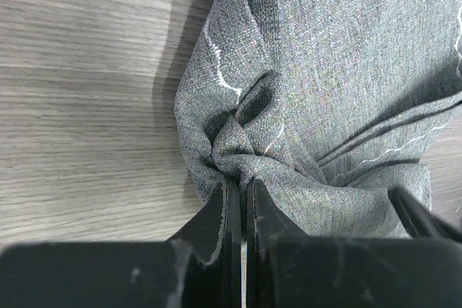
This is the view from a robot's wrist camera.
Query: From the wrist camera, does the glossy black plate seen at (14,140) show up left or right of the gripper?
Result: There isn't a glossy black plate in this view.
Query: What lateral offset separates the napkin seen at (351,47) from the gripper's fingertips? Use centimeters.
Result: For the napkin seen at (351,47): 6.0 cm to the right.
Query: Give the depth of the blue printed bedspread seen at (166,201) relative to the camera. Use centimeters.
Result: I can't answer that: there isn't a blue printed bedspread in the photo.
